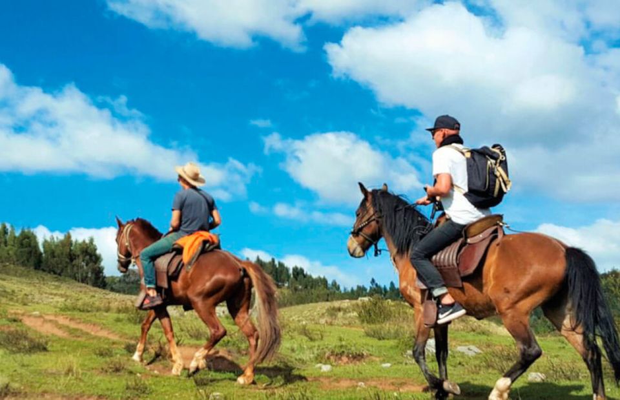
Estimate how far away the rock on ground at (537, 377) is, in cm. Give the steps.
Endpoints: (527, 376), (546, 377)
True span ≈ 33.1 cm
Apparent span = sqrt((546 - 527)^2 + (377 - 376)^2) = 19 px
Focal length ≈ 580 px
Depth = focal length * true span / apparent span = 580 * 33.1 / 19 = 1010.4 cm
